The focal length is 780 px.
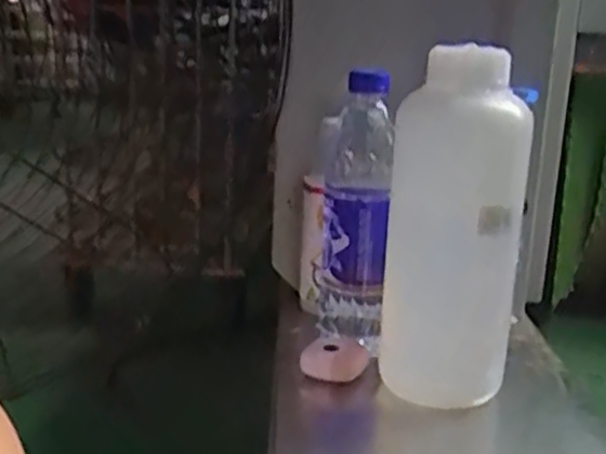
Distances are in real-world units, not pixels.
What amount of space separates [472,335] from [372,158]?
15.0cm

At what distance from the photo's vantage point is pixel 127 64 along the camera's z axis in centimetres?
228.2

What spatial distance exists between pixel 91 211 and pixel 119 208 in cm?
10.0

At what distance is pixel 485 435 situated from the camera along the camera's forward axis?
0.535m

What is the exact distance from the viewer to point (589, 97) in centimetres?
66.3

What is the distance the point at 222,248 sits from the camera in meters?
2.324

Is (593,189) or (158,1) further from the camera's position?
(158,1)

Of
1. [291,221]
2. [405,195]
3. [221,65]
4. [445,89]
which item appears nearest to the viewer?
[445,89]

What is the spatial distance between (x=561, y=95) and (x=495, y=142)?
0.712 feet

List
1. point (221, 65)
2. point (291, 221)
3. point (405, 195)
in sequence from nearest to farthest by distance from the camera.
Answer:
point (405, 195) < point (291, 221) < point (221, 65)

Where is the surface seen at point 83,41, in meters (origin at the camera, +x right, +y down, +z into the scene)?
(-0.630, -0.534, 2.255)

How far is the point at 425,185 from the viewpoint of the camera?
55.4 cm

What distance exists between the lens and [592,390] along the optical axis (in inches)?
26.53

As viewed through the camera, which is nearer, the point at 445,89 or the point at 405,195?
the point at 445,89

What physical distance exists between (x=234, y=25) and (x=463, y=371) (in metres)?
1.800

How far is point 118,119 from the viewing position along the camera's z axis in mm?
2316

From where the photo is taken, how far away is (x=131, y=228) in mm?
2367

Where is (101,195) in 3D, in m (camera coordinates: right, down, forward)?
(-0.614, -0.097, 2.383)

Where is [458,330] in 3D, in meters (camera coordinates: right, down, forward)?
(0.114, 0.076, 0.574)

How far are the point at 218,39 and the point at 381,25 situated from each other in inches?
64.53

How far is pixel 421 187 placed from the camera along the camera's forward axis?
55.7 cm

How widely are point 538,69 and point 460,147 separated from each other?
204mm
